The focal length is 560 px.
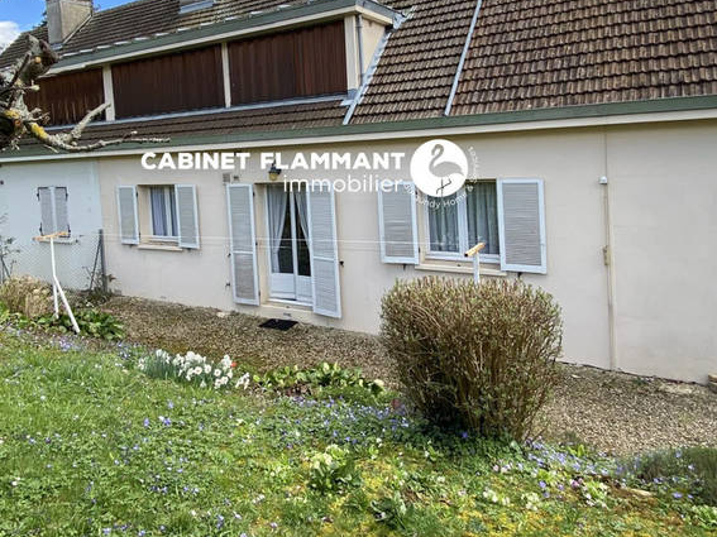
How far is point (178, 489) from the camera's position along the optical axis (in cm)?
395

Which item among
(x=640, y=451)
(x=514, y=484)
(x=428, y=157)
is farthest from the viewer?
(x=428, y=157)

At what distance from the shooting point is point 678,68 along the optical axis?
21.8 ft

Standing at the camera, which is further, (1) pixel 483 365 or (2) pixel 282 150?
(2) pixel 282 150

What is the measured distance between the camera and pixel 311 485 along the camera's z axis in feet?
13.7

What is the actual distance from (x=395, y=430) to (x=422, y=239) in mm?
3584

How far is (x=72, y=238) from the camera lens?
38.4ft

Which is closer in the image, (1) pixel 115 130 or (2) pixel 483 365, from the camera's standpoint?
(2) pixel 483 365

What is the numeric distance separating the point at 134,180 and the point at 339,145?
4723 mm

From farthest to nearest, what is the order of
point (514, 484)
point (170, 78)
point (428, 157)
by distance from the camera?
point (170, 78)
point (428, 157)
point (514, 484)

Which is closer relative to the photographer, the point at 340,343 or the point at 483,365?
the point at 483,365

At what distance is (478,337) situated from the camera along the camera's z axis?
16.0 ft

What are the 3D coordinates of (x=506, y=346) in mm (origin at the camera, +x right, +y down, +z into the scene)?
(1199, 598, 4935)

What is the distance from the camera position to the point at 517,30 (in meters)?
8.01

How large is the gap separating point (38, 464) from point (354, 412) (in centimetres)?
281

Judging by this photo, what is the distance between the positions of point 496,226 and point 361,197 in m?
2.05

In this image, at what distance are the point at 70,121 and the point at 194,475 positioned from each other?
10.7m

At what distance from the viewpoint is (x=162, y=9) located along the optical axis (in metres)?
13.4

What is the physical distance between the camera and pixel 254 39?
9.51 meters

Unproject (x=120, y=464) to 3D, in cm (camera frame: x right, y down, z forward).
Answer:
(-173, 137, 417)

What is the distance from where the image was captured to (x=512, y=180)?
7.44m

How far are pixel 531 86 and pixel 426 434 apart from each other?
4.69 m

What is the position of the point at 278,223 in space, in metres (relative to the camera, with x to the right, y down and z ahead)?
(-1.42, -0.84, 9.64)
